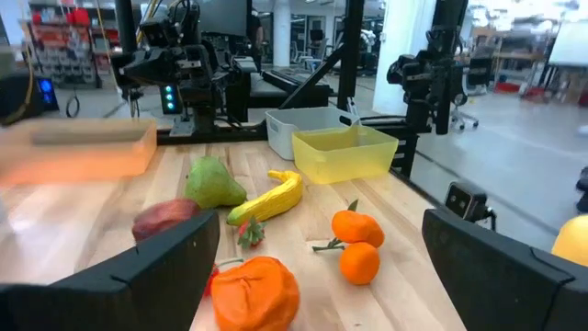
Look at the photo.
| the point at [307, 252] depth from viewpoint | 365 millimetres |
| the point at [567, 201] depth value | 2362 millimetres |
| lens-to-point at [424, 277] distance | 333 millimetres |
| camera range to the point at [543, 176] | 2806 millimetres |
